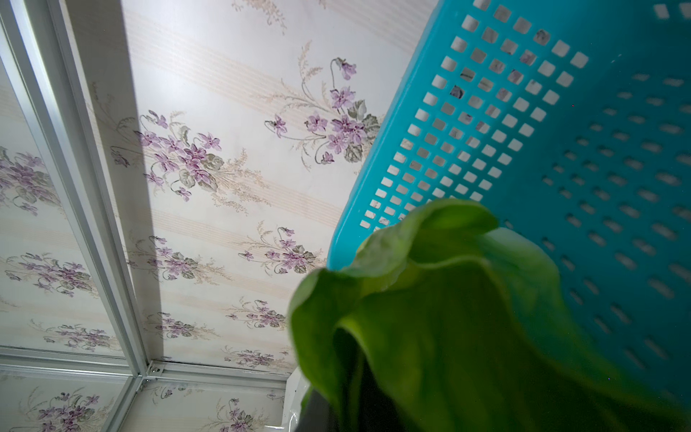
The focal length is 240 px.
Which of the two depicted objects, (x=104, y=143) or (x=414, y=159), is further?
(x=104, y=143)

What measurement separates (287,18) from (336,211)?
0.746 ft

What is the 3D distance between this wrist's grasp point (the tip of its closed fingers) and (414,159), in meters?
0.134

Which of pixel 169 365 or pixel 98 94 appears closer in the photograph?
pixel 98 94

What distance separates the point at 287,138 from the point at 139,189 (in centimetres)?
22.3

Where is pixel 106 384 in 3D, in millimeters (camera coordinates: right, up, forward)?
(-617, -403, 616)

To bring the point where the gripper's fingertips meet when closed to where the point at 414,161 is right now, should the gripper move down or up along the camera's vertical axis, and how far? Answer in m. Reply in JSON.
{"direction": "up", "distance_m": 0.087}

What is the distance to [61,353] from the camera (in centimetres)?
60.1

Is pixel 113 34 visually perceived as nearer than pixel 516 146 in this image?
No

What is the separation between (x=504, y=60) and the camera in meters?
0.142

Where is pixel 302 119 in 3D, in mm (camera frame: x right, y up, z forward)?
(-55, 107, 292)

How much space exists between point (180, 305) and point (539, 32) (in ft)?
2.171

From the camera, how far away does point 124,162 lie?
31.0 centimetres

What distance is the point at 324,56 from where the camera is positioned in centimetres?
25.3

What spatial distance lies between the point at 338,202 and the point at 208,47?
226 millimetres

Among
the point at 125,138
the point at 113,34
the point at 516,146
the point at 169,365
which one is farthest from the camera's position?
the point at 169,365

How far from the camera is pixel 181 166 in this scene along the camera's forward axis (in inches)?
12.65

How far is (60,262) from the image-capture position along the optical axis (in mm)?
421

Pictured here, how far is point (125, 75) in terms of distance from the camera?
0.250m

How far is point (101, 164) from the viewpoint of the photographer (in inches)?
12.13

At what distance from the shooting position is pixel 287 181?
344 mm

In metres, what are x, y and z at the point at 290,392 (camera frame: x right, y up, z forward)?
(-0.016, -0.047, 0.069)

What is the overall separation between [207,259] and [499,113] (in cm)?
46.1

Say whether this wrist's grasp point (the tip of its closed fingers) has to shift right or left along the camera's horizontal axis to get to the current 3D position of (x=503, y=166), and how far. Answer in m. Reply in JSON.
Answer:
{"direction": "right", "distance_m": 0.112}

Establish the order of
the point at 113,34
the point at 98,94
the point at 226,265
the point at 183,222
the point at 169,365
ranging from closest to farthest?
the point at 113,34 → the point at 98,94 → the point at 183,222 → the point at 226,265 → the point at 169,365

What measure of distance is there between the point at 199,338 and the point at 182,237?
34.1 cm

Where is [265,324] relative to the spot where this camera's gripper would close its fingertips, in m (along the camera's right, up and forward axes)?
(-0.193, -0.190, 0.472)
